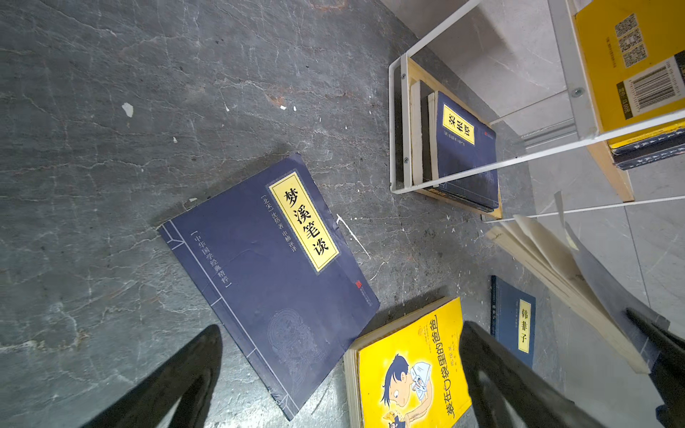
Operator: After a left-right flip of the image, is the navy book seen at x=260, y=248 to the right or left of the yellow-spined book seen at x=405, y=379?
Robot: right
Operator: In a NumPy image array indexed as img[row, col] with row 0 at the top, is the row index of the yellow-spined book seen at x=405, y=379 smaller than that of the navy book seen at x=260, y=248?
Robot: no
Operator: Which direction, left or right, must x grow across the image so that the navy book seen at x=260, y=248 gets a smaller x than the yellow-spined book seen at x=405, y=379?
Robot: right
